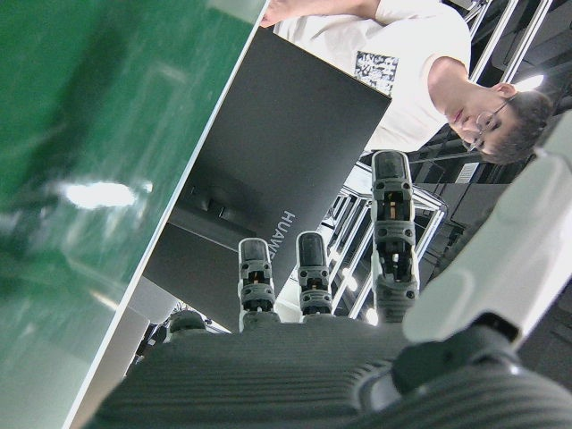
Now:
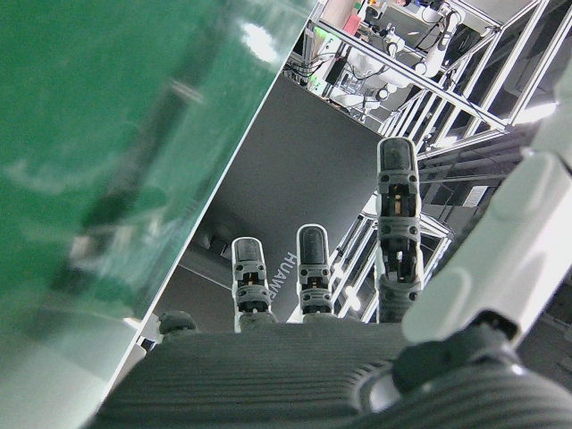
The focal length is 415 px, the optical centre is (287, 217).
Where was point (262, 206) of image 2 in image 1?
[258, 167]
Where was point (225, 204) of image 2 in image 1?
[221, 167]
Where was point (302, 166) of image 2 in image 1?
[296, 124]
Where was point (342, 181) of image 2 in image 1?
[336, 136]
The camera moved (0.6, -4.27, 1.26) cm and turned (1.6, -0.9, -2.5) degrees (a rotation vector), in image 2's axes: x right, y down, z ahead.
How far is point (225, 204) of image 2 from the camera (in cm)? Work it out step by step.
Same point in image 1: (221, 167)
Lens distortion: small
Corrected for the turn = (221, 167) rotated by (-1.6, 0.9, 2.5) degrees = (230, 176)
Shift in y = 176 - 204 = -28 px
Pixels from centre = 176 - 217 = -41 px
Depth = (focal length * move down - pixels from centre * move ahead) / shift = (415 * (-4.27) - (-41) * 1.26) / (-28) = (-1772.05 - (-51.66)) / (-28) = -1720.39 / (-28) = 61.4 cm
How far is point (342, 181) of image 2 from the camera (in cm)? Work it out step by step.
Same point in image 1: (336, 136)
Lens distortion: small
Corrected for the turn = (336, 136) rotated by (-1.6, 0.9, 2.5) degrees = (346, 150)
Shift in y = 150 - 181 = -31 px
Pixels from centre = 150 - 217 = -67 px
Depth = (focal length * move down - pixels from centre * move ahead) / shift = (415 * (-4.27) - (-67) * 1.26) / (-31) = (-1772.05 - (-84.42)) / (-31) = -1687.63 / (-31) = 54.4 cm
